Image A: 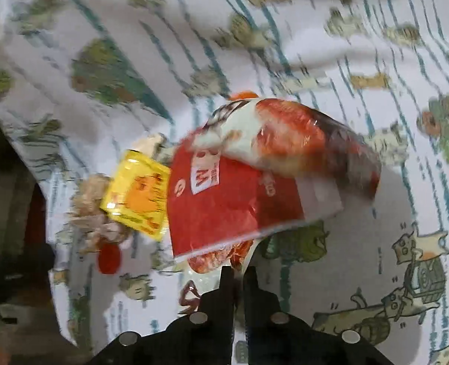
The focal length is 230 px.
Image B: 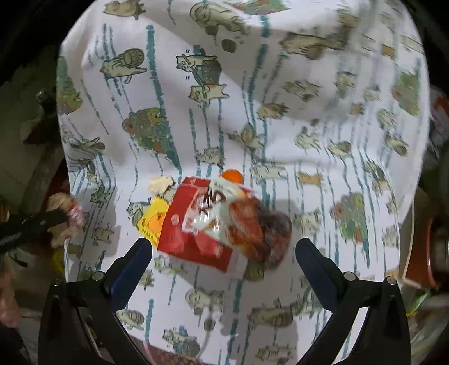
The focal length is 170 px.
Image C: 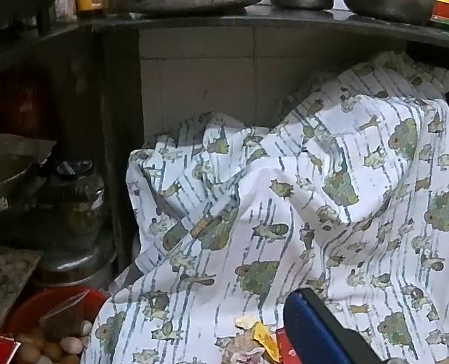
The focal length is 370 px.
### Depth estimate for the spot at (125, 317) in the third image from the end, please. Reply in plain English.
166 mm from the camera.

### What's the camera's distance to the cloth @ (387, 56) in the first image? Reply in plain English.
Looks like 145 mm.

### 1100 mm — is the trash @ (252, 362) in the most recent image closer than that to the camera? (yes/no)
yes

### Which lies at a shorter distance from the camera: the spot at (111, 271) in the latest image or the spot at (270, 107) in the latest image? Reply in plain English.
The nearer one is the spot at (111, 271) in the latest image.

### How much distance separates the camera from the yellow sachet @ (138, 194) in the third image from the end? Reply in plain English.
About 176 mm from the camera.

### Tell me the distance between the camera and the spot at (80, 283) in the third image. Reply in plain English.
The depth is 746 mm.

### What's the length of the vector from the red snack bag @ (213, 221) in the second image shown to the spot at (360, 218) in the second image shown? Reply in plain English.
It's about 206 mm.

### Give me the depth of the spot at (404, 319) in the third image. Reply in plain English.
Close to 598 mm.

